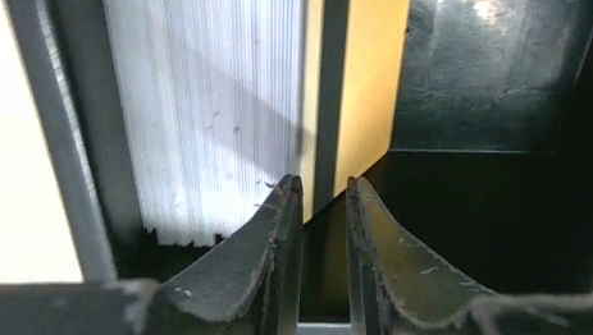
Compared with the surface at [580, 165], is the surface at [235, 35] farther from the camera? No
Compared with the surface at [318, 164], is the surface at [201, 93] farther from the camera? No
Compared with the surface at [580, 27], is the surface at [89, 56] farther from the camera? No
please estimate depth for the surface at [349, 164]
In meters, please. 0.175 m
